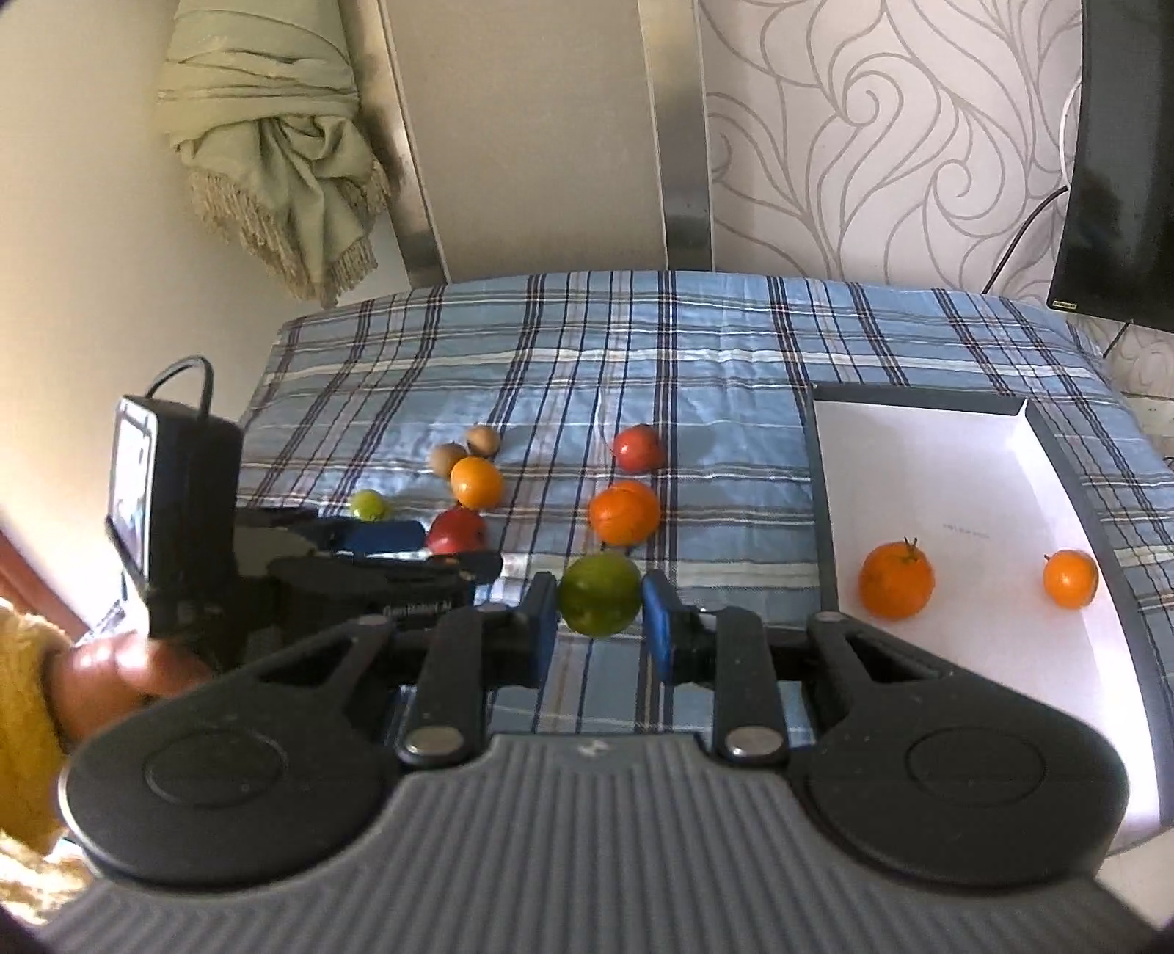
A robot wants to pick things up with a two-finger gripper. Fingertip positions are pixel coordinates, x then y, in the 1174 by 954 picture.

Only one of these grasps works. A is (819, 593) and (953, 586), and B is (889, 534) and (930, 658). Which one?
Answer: B

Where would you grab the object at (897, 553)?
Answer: [[864, 539], [909, 658]]

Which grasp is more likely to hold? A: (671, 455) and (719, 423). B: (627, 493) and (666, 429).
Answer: B

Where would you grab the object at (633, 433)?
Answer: [[589, 476], [684, 440]]

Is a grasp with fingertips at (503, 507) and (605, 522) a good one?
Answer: No

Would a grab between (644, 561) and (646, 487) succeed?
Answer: Yes

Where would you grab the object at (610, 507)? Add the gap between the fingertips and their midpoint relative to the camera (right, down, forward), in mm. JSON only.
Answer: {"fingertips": [[569, 520], [681, 534]], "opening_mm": 66, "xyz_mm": [16, 43, 305]}

